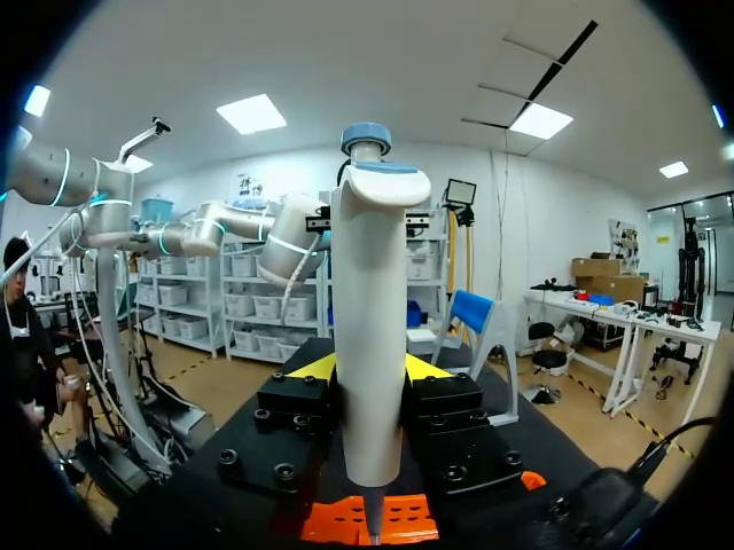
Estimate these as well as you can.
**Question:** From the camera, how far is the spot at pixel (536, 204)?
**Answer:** Approx. 264.1 centimeters

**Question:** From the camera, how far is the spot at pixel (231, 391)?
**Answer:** Approx. 165.3 centimeters

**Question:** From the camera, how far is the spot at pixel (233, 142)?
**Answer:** Approx. 240.9 centimeters

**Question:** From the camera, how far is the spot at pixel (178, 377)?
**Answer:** Approx. 161.8 centimeters

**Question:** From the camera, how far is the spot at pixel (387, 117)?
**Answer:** Approx. 218.8 centimeters

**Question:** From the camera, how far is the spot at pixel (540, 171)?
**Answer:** Approx. 263.0 centimeters

